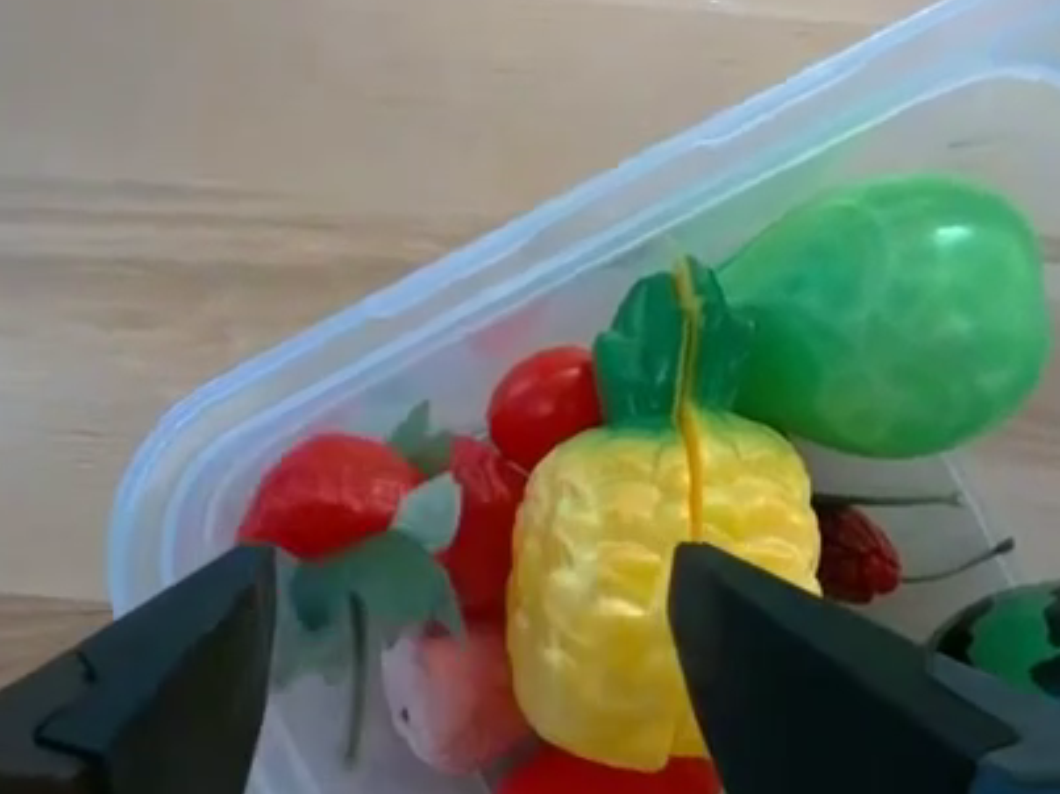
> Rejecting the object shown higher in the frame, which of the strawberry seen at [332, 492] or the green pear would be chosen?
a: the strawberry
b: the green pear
a
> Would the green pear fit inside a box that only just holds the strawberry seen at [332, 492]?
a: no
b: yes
a
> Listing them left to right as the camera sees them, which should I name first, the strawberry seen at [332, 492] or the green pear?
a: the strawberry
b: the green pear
a
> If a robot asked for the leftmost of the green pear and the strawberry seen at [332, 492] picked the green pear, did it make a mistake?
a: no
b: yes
b
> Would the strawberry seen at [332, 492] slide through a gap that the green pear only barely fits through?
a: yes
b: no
a
